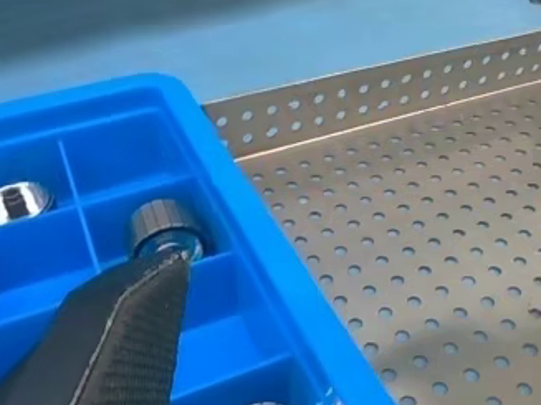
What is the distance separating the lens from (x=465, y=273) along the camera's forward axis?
0.297 metres

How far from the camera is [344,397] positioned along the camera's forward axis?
0.191 meters

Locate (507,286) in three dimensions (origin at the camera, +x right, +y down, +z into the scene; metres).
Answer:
(0.109, 0.039, 0.289)

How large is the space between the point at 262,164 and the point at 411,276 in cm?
12.1

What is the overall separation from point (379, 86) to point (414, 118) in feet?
0.111

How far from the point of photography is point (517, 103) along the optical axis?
0.416 m

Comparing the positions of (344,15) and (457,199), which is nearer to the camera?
(457,199)

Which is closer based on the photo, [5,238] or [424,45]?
[5,238]

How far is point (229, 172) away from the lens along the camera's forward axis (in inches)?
11.27

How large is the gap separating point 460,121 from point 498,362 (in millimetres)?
190

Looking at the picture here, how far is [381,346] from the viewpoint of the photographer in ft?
0.870

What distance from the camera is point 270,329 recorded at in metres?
0.243

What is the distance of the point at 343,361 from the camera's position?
0.663 ft

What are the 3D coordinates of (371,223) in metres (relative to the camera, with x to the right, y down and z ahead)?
(0.052, 0.011, 0.329)

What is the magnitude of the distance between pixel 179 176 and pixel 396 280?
0.119 metres

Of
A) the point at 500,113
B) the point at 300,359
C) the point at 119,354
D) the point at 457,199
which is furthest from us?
the point at 500,113

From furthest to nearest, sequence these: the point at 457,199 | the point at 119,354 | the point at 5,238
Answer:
the point at 457,199 > the point at 5,238 > the point at 119,354

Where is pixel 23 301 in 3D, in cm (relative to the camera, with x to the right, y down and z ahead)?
(-10.5, 4.3, 28.3)

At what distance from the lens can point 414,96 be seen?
40.8 centimetres

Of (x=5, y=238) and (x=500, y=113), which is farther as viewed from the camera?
(x=500, y=113)

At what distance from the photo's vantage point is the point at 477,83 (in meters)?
0.421

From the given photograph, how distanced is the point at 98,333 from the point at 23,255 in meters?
0.228
